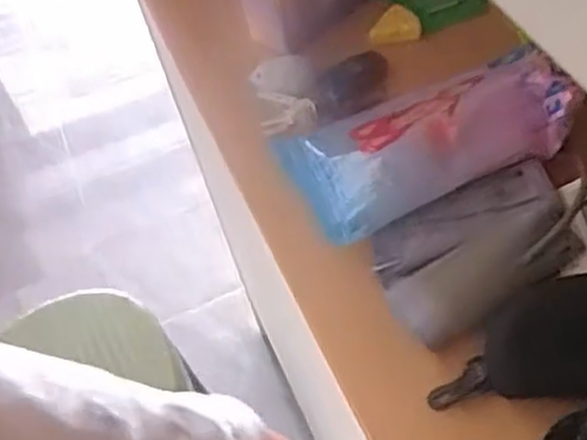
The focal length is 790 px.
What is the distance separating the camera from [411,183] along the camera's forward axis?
2.067 feet

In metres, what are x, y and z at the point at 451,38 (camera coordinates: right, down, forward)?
(0.161, -0.185, 0.788)

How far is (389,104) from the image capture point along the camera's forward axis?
0.724 metres

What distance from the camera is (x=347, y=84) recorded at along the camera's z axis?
0.758m

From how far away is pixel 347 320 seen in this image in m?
0.982

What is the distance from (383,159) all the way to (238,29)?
410mm

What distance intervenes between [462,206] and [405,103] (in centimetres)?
13.3

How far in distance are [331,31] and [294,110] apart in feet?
0.458

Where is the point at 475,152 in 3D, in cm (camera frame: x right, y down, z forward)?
(14.7, -5.5, 62.6)

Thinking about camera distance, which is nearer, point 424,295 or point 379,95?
point 424,295

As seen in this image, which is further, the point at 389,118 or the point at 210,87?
the point at 210,87

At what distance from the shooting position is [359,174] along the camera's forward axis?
2.124 ft

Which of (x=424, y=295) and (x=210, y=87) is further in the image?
(x=210, y=87)

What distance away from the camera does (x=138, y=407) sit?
0.288m

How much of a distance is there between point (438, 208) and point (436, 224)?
0.014 metres

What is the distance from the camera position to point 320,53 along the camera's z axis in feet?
2.675

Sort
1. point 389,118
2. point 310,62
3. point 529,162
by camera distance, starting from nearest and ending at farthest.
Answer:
1. point 529,162
2. point 389,118
3. point 310,62

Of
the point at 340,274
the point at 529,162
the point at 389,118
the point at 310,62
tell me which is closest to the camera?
the point at 529,162

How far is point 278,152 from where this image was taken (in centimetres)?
74.8

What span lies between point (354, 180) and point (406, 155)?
1.87 inches

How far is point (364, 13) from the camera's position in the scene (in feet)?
2.770

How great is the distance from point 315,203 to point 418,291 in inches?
4.80

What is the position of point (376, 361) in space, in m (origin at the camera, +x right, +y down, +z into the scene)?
(0.103, 0.174, 0.972)
